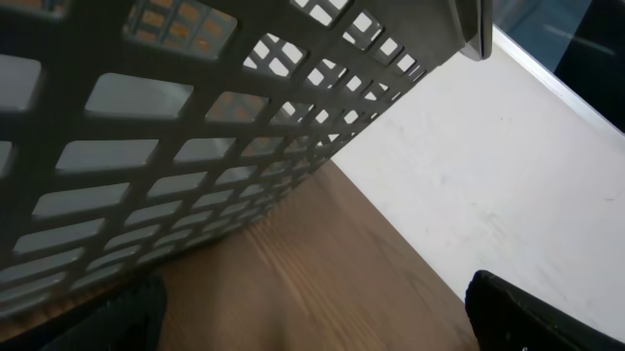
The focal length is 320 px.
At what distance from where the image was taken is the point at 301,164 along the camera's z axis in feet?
0.755

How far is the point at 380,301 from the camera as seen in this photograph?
1.384 feet

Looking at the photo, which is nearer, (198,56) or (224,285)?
(198,56)

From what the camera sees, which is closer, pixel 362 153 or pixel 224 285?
pixel 224 285

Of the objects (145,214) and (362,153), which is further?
(362,153)

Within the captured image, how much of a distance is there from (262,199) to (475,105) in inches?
17.51

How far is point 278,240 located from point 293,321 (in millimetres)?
98

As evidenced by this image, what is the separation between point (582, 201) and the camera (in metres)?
0.495

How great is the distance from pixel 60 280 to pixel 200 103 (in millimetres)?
128

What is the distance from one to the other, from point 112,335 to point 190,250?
224 millimetres

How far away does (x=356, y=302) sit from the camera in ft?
1.276

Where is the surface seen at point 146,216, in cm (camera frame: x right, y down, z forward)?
(-7.8, 1.9, 14.7)

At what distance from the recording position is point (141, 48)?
0.068 m

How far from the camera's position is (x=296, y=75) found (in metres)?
0.118

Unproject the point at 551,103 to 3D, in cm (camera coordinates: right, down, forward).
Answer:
(37.2, -11.4, 49.3)

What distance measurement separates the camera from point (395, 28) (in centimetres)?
13.4

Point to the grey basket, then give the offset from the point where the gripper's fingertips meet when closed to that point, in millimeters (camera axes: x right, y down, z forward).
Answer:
(146, 127), offset (-48, -48, -4)

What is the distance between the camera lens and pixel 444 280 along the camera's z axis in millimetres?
602
